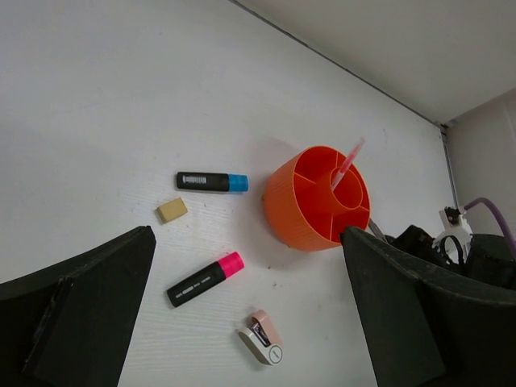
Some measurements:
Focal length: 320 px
If the end effector travels 7.1 in straight along where it's pointed, does it stop short of the pink-capped marker at (215, 273)? Answer yes or no.

no

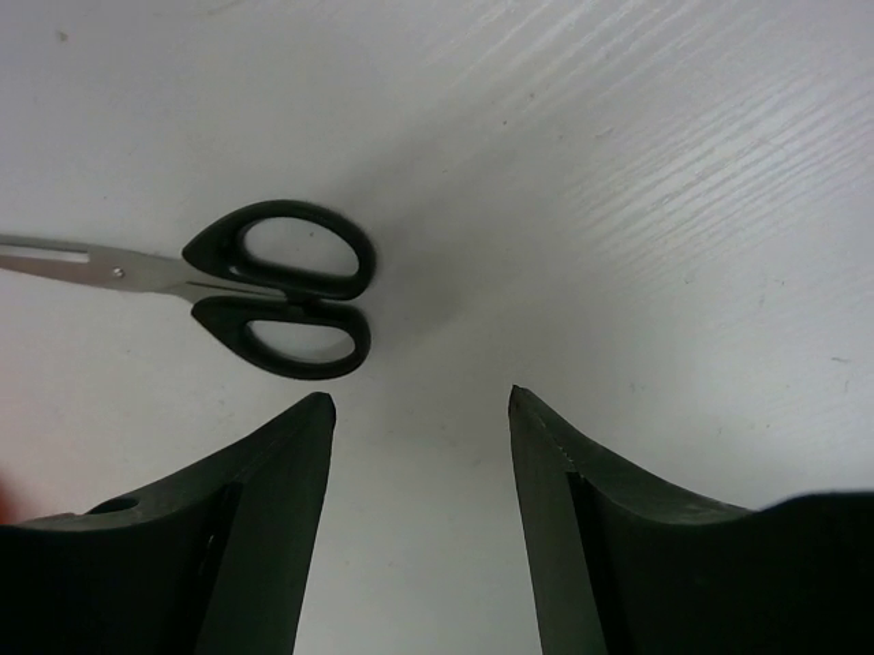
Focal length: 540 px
If the end effector travels 3 in straight along where it's pointed, does it stop short of the scissors? Answer yes or no.

no

